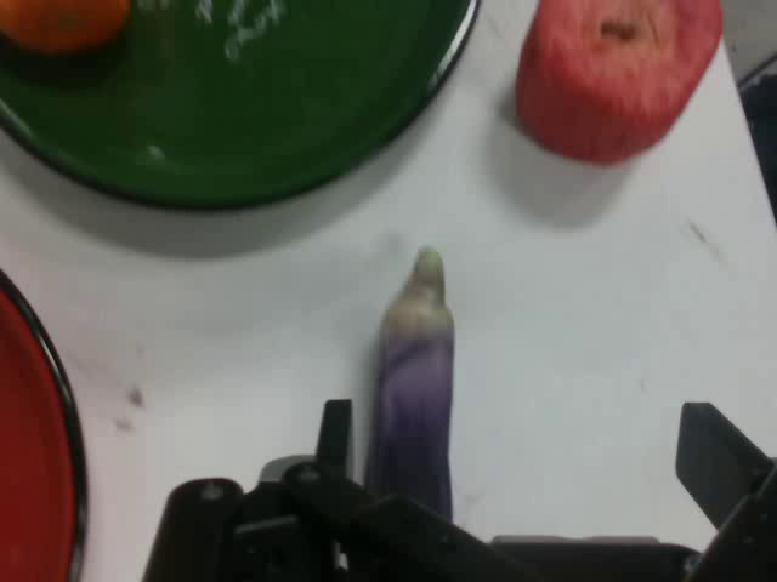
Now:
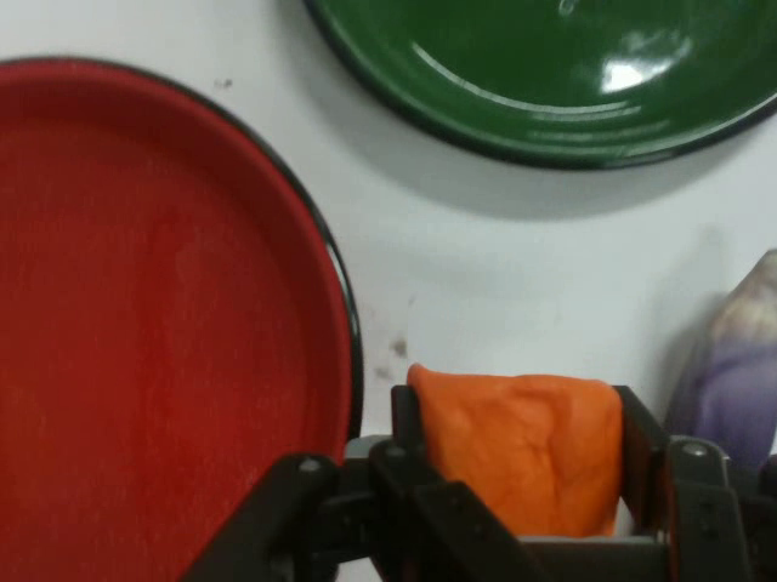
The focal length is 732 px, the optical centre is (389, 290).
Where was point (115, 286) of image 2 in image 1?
out of view
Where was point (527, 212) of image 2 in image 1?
[231, 251]
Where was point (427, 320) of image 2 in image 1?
[157, 370]
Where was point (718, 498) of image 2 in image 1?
on the gripper
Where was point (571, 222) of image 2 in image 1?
[272, 253]
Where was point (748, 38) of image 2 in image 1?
[389, 60]
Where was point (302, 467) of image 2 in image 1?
on the gripper
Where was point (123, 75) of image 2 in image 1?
out of view
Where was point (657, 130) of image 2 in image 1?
[317, 160]
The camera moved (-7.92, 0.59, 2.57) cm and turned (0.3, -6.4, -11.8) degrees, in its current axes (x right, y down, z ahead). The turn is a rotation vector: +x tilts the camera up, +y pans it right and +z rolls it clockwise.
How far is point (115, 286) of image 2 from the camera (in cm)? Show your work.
Match in image 1: out of view, so can't triangulate
Estimated depth ≈ 28.0 cm
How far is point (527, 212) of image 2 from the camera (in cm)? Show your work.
Match in image 1: (231, 251)
Lens distortion: small
With the camera's turn undone = (231, 251) rotated by (-0.3, 6.4, 11.8) degrees = (325, 233)
Disparity in x = 325 − 527 = -202 px
Pixels from centre = 325 − 389 = -64 px
Depth = (focal length × move right − pixels from centre × move ahead) / disparity = (732 × (-7.92) − (-64) × 2.57) / (-202) = (-5797.44 − (-164.48)) / (-202) = -5632.96 / (-202) = 27.9 cm
